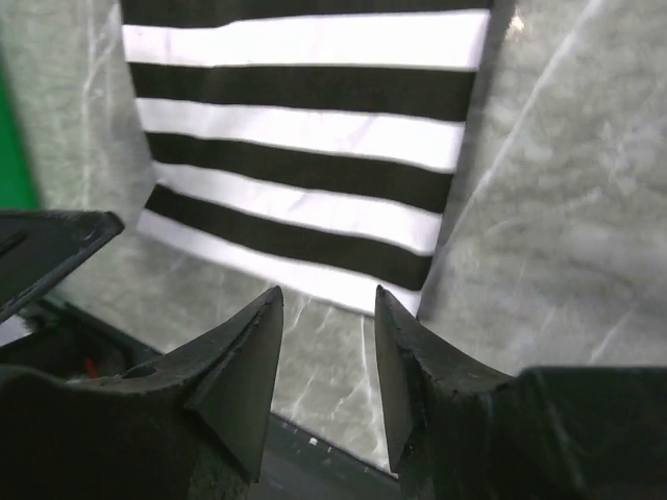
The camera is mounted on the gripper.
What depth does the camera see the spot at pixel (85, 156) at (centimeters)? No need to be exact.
roughly 33 cm
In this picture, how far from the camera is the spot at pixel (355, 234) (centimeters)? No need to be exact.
roughly 20 cm
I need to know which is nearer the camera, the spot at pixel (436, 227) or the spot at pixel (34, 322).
the spot at pixel (436, 227)
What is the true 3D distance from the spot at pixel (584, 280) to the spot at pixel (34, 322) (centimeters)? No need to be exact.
roughly 56 cm
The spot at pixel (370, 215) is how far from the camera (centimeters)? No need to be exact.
roughly 20 cm
